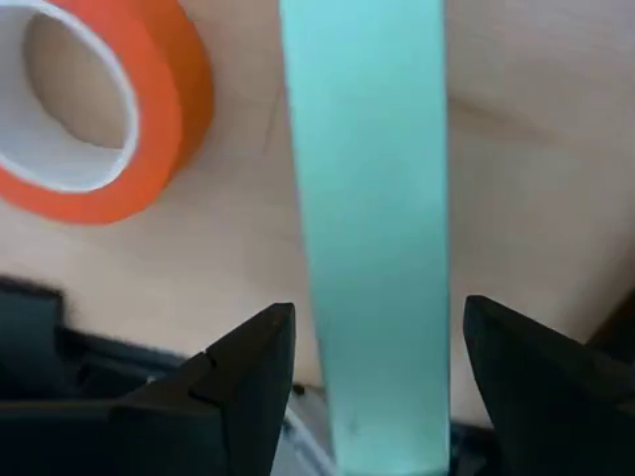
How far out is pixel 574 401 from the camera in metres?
0.062

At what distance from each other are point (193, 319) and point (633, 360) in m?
0.149

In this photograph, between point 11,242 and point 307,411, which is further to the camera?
point 307,411

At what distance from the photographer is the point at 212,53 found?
10.5cm

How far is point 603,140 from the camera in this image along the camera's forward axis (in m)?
0.112

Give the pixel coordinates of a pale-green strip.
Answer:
(369, 198)

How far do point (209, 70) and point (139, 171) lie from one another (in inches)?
1.27

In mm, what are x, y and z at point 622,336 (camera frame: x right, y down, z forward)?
(103, 33, 137)

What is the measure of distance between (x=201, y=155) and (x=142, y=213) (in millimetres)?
28

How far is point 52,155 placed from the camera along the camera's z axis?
118 millimetres

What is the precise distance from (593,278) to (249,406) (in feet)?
0.406

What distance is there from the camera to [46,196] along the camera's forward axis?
12.0 centimetres

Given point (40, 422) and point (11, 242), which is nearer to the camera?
point (40, 422)

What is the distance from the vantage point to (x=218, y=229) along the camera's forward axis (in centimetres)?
13.2

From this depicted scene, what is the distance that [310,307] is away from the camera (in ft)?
0.482

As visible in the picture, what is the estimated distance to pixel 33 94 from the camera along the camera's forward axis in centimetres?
11.5

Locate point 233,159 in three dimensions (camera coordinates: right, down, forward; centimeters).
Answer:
(-2.3, -2.2, 12.0)

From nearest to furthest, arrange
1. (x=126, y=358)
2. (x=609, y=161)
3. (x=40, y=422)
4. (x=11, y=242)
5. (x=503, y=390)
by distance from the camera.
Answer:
(x=40, y=422) < (x=503, y=390) < (x=609, y=161) < (x=11, y=242) < (x=126, y=358)
